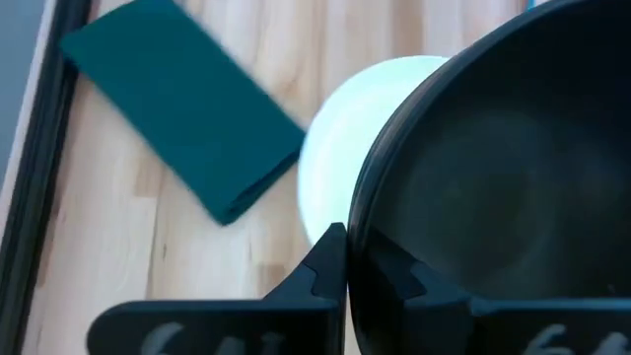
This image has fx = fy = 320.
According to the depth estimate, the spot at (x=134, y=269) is 0.29 meters from the camera.
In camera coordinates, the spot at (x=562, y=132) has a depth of 0.12 meters.
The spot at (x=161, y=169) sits 0.31 meters from the camera.
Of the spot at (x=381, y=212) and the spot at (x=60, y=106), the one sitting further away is the spot at (x=60, y=106).
